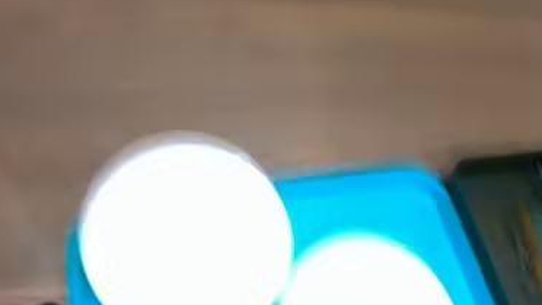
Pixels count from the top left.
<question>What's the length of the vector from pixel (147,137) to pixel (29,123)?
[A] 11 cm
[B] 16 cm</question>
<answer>[A]</answer>
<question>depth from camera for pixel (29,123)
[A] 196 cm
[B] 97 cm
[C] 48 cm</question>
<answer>[C]</answer>
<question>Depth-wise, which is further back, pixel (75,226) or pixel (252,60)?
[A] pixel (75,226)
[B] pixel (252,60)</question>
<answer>[B]</answer>
